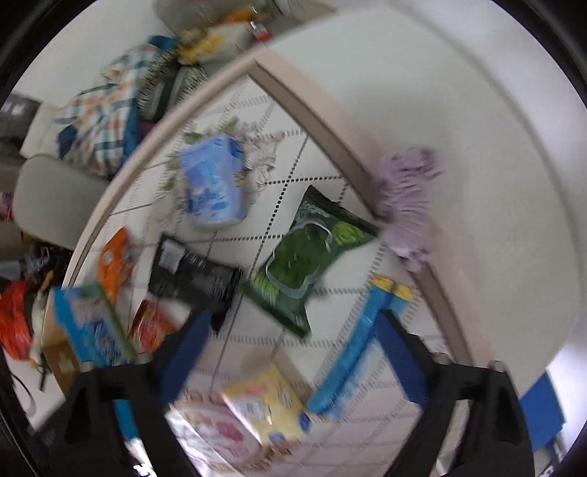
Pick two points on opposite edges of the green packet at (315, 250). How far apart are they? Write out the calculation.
Real span ~ 10.9 cm
Edges: (272, 315), (344, 209)
Apparent span = sqrt((344 - 272)**2 + (315 - 209)**2) = 128 px
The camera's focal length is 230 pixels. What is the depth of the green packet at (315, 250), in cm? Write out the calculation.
Depth = focal length * real span / apparent span = 230 * 10.9 / 128 = 19.6 cm
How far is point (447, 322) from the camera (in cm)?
18.9
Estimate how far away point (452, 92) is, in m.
0.18
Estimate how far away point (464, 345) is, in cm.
18.3
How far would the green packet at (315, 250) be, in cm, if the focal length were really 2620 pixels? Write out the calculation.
Depth = focal length * real span / apparent span = 2620 * 10.9 / 128 = 223.1 cm
